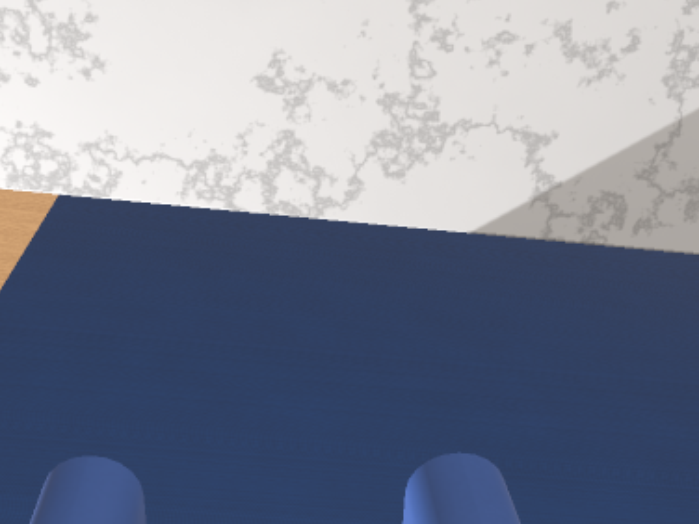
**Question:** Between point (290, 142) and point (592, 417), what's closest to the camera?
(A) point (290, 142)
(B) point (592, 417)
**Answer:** A

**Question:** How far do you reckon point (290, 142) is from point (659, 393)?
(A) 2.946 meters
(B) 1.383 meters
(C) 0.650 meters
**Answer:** C

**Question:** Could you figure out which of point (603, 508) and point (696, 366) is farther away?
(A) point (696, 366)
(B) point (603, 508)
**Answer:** A

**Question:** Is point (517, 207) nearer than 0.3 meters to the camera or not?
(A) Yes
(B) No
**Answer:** B

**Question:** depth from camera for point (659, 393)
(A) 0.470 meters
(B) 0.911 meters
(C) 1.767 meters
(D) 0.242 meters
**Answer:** B

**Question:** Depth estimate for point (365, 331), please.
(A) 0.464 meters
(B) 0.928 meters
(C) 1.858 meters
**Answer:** B

